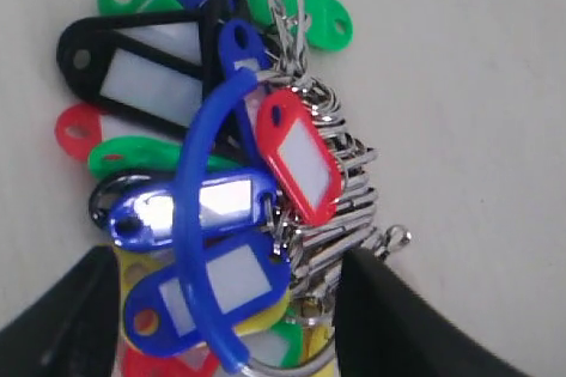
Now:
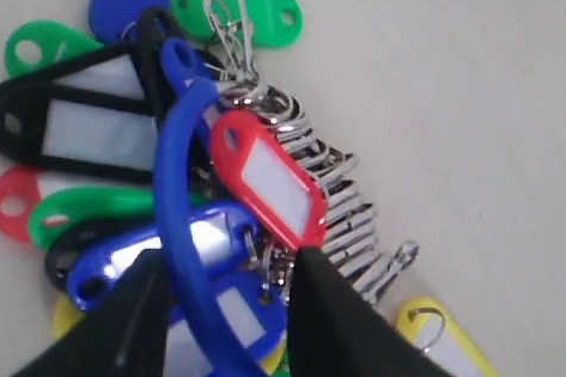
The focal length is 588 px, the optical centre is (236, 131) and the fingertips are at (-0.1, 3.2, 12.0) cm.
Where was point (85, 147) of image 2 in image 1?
[139, 96]
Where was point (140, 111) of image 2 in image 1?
[194, 76]
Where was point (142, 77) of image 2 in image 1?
[203, 45]
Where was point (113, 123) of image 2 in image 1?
[167, 81]
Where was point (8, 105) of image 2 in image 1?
[80, 44]
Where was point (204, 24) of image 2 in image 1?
[266, 13]
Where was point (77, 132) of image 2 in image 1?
[134, 81]
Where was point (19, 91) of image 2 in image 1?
[90, 34]
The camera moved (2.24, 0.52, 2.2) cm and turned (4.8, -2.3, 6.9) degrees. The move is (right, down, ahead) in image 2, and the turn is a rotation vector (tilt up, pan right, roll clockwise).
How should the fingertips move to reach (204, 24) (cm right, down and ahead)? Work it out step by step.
In image 1: (266, 13)
Lens distortion: small
With the camera's turn undone = (266, 13) rotated by (-4.8, 2.3, -6.9) degrees = (278, 59)
Shift in x = 278 - 204 = 74 px
Pixels from centre = 278 - 236 = 42 px
Depth = (focal length · move right - pixels from centre · move ahead) / shift = (588 · 2.24 - 42 · 2.2) / 74 = (1317.12 - 92.4) / 74 = 1224.72 / 74 = 16.6 cm
Right of the camera = (x - centre x) · depth / focal length = (204 - 236) · 16.6 / 588 = -0.9 cm
Down from the camera = (y - centre y) · depth / focal length = (24 - 131) · 16.6 / 588 = -3.0 cm
From the fingertips = (right, down, depth) - fingertips = (-0.9, -3.0, 16.6) - (-0.1, 3.2, 12.0) = (-0.8, -6.2, 4.6) cm
Between the fingers? no
